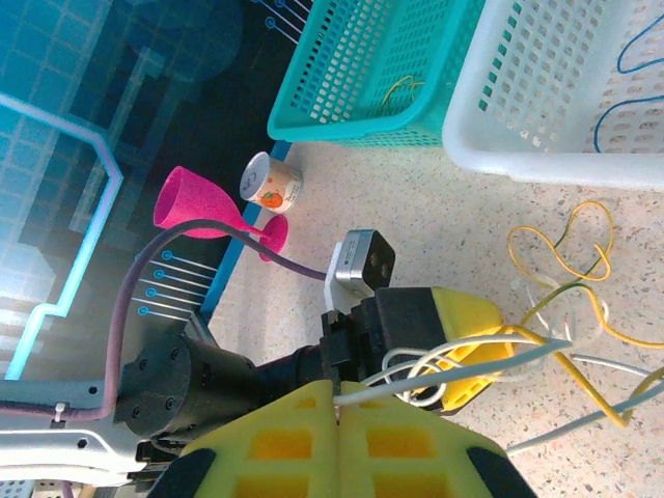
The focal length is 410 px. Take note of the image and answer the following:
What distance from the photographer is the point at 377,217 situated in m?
0.457

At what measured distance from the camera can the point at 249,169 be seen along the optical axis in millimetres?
609

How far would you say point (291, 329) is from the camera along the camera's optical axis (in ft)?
1.691

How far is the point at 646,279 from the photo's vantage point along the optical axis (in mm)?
251

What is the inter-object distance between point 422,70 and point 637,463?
1.359 ft

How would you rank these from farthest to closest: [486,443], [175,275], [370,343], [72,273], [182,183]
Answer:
[175,275] > [72,273] > [182,183] > [370,343] > [486,443]

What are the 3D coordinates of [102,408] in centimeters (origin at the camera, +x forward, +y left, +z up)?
(25.3, 14.6, -9.8)

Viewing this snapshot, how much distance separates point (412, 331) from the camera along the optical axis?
0.692 ft

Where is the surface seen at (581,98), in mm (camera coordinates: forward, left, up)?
(304, -188, 117)

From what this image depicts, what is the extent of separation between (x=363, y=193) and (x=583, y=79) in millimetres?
247

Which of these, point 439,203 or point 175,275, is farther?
point 175,275

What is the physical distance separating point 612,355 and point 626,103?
0.169 m

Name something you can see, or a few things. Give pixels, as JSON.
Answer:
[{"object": "whitish cable", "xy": [455, 367]}]

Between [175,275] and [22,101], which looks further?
[175,275]

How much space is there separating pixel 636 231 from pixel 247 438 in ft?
0.959

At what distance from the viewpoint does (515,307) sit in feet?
1.013

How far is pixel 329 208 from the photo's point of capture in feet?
1.747

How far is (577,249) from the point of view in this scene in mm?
287
